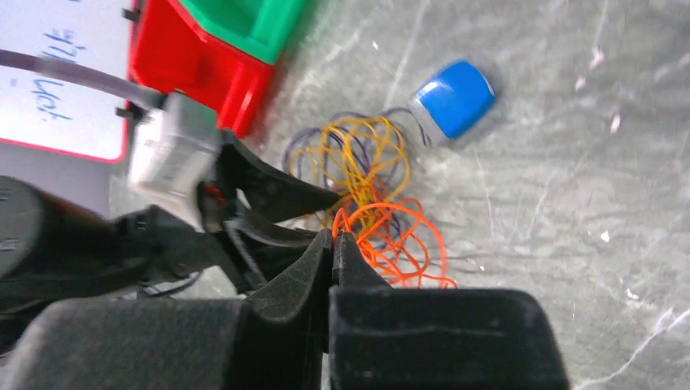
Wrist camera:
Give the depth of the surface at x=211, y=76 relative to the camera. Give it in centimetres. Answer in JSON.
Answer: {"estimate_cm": 46.4}
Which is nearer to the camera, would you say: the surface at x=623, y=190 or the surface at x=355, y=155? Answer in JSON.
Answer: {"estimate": "surface at x=623, y=190"}
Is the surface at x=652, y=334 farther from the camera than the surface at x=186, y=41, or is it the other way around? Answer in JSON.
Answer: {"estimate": "surface at x=186, y=41"}
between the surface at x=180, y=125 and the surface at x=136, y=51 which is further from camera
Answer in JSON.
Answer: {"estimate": "surface at x=136, y=51"}
